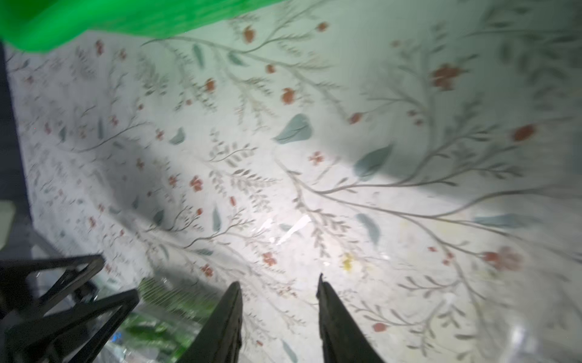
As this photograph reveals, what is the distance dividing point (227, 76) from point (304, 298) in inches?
7.73

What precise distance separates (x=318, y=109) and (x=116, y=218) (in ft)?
1.046

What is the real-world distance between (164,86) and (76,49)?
0.165 metres

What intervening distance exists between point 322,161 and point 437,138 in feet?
0.237

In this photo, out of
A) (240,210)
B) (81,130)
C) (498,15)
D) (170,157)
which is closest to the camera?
(498,15)

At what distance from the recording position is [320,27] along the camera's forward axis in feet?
0.455

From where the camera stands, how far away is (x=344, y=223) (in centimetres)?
15.7

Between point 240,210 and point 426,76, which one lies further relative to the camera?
point 240,210

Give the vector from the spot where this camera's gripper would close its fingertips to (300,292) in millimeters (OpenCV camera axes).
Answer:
(17, 47, 91)

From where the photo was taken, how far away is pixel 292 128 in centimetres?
16.0

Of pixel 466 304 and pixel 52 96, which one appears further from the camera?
pixel 52 96

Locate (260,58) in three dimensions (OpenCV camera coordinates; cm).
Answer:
(-1.6, -8.7, 16.0)

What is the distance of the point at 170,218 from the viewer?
243 mm

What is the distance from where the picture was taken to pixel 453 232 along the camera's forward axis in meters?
0.129

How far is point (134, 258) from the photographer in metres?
0.295

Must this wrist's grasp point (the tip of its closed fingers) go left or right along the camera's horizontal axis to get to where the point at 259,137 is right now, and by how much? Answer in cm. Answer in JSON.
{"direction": "left", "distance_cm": 2.0}

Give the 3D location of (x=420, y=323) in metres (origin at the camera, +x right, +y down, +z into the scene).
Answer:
(0.101, 0.099, 0.148)

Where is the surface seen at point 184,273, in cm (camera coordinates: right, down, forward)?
(-12.0, 11.0, 25.2)

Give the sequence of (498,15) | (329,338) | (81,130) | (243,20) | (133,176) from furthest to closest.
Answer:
(81,130), (133,176), (243,20), (498,15), (329,338)

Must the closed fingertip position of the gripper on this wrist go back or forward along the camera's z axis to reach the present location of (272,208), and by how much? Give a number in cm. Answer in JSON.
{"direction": "forward", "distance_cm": 8.7}

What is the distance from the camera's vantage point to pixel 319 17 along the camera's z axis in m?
0.138

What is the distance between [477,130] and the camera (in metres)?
0.116

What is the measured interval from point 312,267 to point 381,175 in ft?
0.302

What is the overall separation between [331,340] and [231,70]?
18.3cm

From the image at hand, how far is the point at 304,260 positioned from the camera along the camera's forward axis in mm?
178

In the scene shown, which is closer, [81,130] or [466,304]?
[466,304]

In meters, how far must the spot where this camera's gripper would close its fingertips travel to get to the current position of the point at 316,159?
0.093
